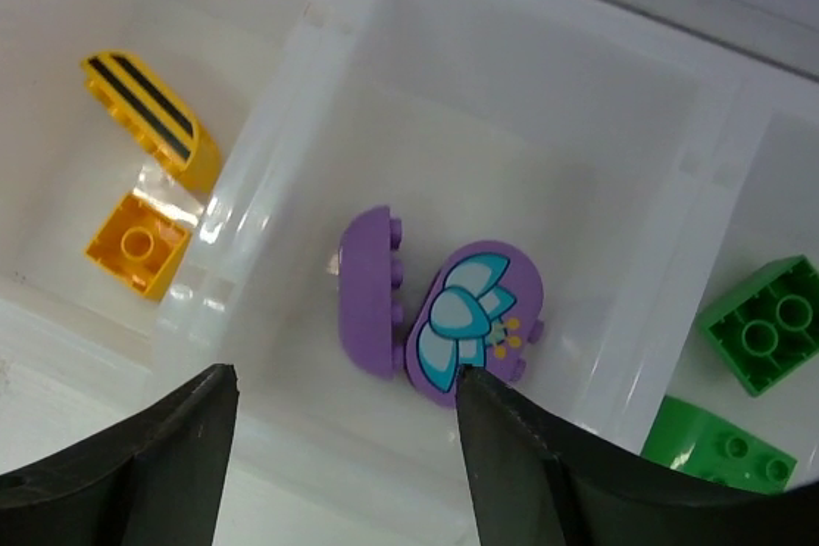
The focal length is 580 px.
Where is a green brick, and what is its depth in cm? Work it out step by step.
Location: (762, 327)
Edge pixels: (744, 281), (802, 362)
Size in pixels = sqrt((802 - 744)^2 + (362 - 281)^2) = 100 px
Actual size: about 3.5 cm
Distance = focal length * actual size / size in pixels = 580 * 3.5 / 100 = 20.3 cm
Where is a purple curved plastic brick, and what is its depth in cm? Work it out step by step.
Location: (369, 270)
Edge pixels: (369, 209), (371, 373)
Size in pixels = sqrt((371 - 369)^2 + (373 - 209)^2) = 164 px
Actual size: about 5.9 cm
Distance = focal length * actual size / size in pixels = 580 * 5.9 / 164 = 20.9 cm
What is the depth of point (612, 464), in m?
0.081
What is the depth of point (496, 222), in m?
0.242
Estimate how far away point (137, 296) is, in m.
0.246
